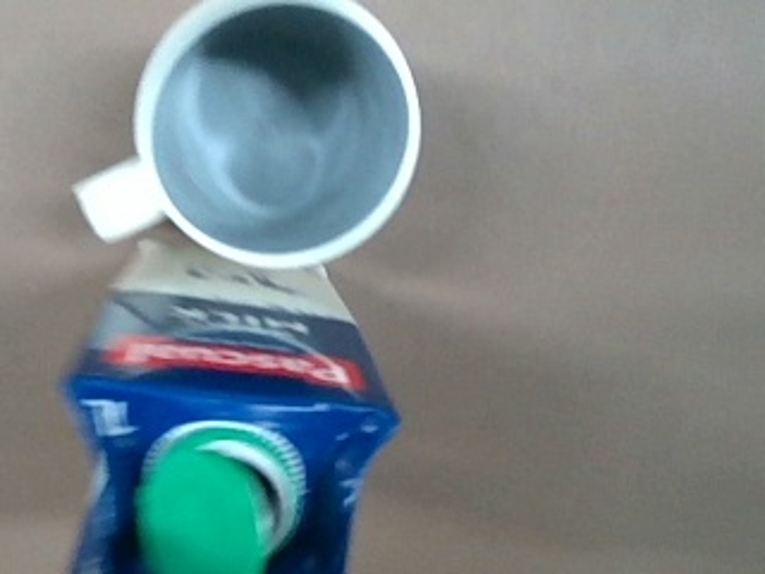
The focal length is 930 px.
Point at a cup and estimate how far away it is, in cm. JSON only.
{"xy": [276, 125], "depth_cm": 36.2}
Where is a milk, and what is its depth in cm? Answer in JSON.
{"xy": [221, 532], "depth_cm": 18.2}
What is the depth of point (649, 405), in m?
0.390
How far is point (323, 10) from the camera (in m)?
0.269
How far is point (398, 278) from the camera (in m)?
0.376
